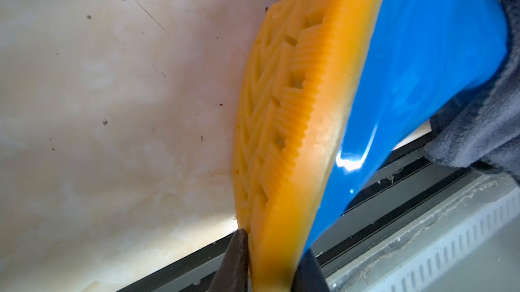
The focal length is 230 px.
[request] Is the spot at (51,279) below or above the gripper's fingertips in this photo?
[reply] Below.
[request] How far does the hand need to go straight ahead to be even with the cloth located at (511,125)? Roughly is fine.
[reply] 5 centimeters.
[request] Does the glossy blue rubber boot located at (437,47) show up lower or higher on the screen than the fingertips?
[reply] Higher.
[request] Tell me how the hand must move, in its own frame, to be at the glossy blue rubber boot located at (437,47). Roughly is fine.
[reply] Right: 6 centimeters / up: 7 centimeters / forward: 2 centimeters.
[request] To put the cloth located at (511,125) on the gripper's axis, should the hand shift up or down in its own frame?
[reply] Up.
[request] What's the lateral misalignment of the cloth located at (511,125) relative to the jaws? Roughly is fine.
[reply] Right: 13 centimeters.
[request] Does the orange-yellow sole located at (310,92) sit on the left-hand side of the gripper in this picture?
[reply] No.
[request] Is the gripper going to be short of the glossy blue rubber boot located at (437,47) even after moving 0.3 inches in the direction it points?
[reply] Yes.
